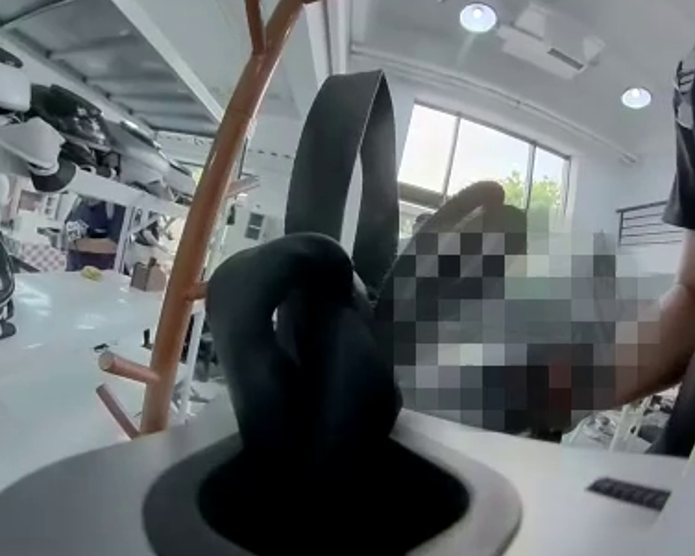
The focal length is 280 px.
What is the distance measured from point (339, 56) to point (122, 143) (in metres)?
2.157

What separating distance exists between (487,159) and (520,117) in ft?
4.304

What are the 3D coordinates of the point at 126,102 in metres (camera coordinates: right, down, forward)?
(-1.121, -0.908, 1.042)

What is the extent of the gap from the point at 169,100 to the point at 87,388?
4.358 ft

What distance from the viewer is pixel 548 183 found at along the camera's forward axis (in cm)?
548.3

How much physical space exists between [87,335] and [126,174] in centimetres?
56.3

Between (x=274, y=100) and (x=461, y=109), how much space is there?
15.284ft

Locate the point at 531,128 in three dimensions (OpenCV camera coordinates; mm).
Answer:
(4298, -3414, 5429)

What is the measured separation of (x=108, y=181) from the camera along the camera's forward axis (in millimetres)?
574

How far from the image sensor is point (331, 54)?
2.049 meters

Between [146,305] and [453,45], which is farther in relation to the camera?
[453,45]

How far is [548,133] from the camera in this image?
5408 mm

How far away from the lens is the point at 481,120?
5.638 m

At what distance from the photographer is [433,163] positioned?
5.609 meters

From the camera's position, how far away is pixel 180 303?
0.939ft

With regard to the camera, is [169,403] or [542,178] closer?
[169,403]

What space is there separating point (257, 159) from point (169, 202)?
4607mm

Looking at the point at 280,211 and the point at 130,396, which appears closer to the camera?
the point at 130,396

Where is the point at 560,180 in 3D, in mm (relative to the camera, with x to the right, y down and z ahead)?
(4959, -2219, 5476)

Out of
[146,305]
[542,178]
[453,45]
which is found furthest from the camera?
[542,178]

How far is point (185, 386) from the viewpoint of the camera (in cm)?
139.9

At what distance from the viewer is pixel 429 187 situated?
5.621 meters

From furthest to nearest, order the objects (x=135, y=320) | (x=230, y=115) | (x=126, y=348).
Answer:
(x=126, y=348) > (x=135, y=320) > (x=230, y=115)
